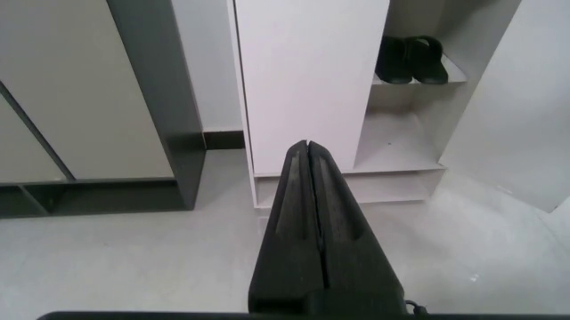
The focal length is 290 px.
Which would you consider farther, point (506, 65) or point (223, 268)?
point (223, 268)

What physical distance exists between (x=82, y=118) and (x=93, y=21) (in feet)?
0.698

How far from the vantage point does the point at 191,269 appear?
2.370ft

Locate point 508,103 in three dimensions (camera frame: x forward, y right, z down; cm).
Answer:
(56.9, 44.1, -12.0)

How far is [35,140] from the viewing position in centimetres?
61.9

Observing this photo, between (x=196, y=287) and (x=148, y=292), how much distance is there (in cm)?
11.1

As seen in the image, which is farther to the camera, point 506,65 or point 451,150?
point 451,150

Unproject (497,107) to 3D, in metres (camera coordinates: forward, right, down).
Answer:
(0.584, 0.431, -0.116)

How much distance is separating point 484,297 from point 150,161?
32.63 inches

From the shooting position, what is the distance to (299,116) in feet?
1.965

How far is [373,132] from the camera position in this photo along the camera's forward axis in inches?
32.70

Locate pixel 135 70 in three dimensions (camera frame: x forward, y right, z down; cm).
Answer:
(51.2, -25.5, -16.5)

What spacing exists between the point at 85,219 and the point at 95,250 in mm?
113

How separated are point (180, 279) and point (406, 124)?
73.5 cm

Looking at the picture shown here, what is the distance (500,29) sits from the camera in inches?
20.82

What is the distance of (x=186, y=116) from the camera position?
30.86 inches

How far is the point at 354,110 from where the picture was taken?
23.63 inches

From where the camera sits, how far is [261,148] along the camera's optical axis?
65.6 cm

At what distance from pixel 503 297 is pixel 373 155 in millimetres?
441

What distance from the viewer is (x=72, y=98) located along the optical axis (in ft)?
1.800
